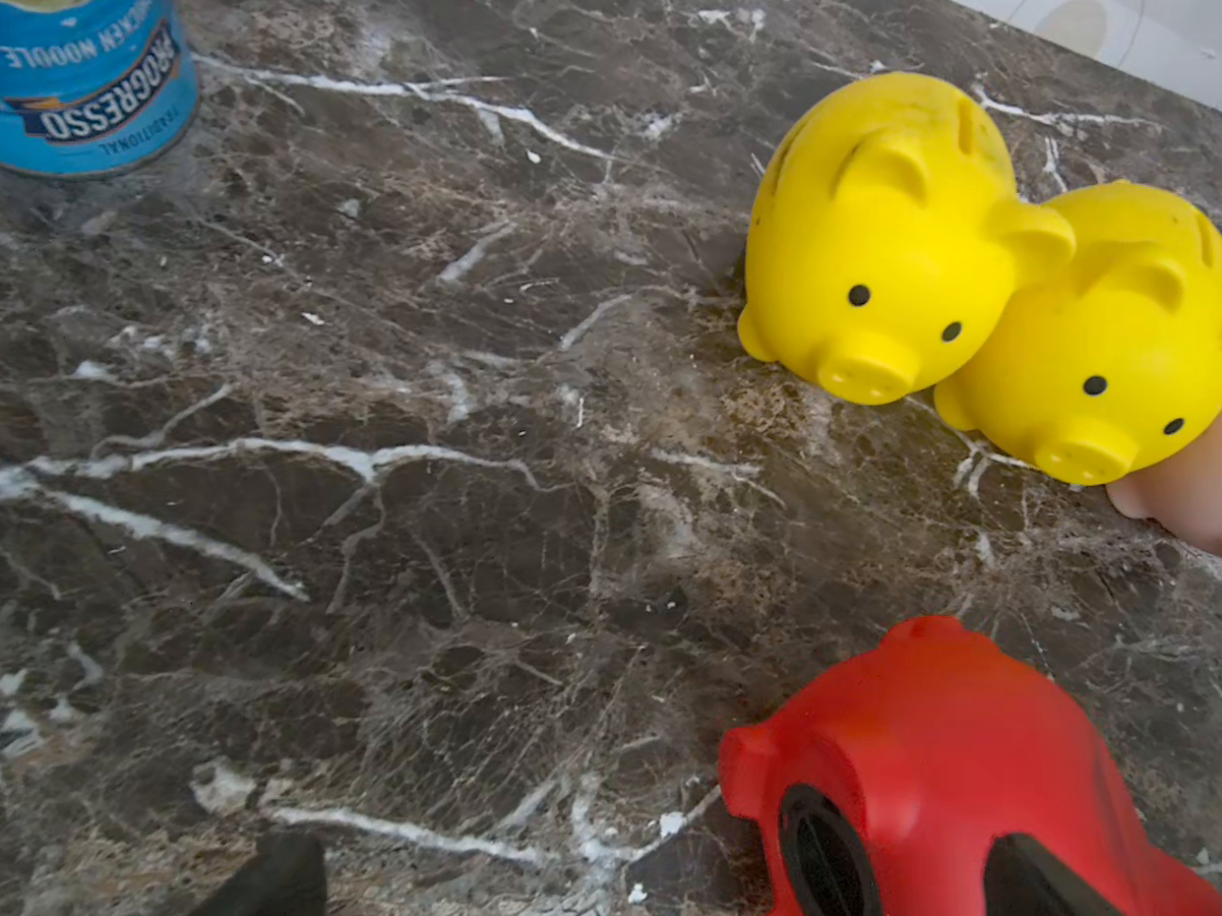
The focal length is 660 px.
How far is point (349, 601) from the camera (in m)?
0.220
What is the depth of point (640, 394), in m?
0.277
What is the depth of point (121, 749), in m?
0.191
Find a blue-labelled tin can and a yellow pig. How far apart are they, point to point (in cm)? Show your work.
Blue-labelled tin can: at (18, 5), depth ≈ 18.8 cm
Yellow pig: at (896, 239), depth ≈ 21.9 cm
Offset across the image ≈ 26.6 cm
Depth offset = 21.9 - 18.8 = 3.1 cm
Total distance = √(offset across the image² + depth offset²) = √(26.6² + 3.1²) = 26.8 cm
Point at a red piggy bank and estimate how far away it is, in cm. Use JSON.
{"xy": [929, 752], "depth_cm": 16.0}
